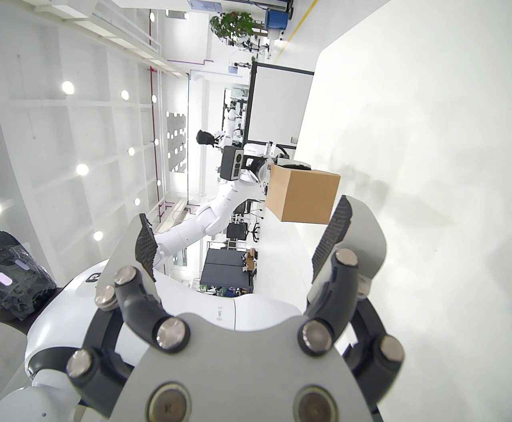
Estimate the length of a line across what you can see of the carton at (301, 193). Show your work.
Actual span ≈ 8.6 cm
Opposite edges: (297, 222), (305, 169)
Span in pixels = √((305 - 297)² + (222 - 169)²) = 54 px
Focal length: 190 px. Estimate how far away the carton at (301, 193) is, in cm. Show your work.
Distance = focal length × actual span / span in pixels = 190 × 8.6 / 54 = 30.3 cm
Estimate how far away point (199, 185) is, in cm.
738.8
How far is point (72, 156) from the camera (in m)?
3.76
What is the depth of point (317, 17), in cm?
222.9
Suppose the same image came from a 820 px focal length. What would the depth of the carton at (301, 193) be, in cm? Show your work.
Distance = focal length × actual span / span in pixels = 820 × 8.6 / 54 = 130.6 cm
